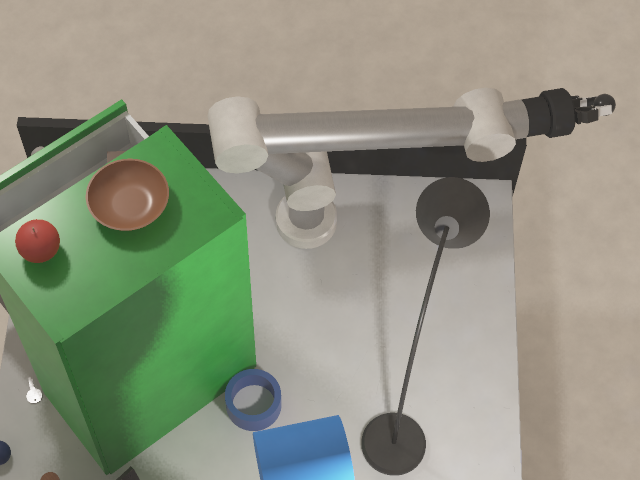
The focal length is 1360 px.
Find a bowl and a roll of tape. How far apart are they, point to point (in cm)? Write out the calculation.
Bowl: pixel (127, 194), depth ≈ 197.7 cm
Roll of tape: pixel (250, 380), depth ≈ 242.6 cm
Difference in the image plane ≈ 35.3 cm
Depth difference = 242.6 - 197.7 = 44.9 cm
Straight-line distance = sqrt(difference in the image plane^2 + depth difference^2) = sqrt(35.3^2 + 44.9^2) = 57.1 cm
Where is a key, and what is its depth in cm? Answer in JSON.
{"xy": [33, 393], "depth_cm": 243.0}
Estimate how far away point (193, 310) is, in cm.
208.6
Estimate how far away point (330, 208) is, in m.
2.582
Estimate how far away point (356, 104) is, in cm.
351.4
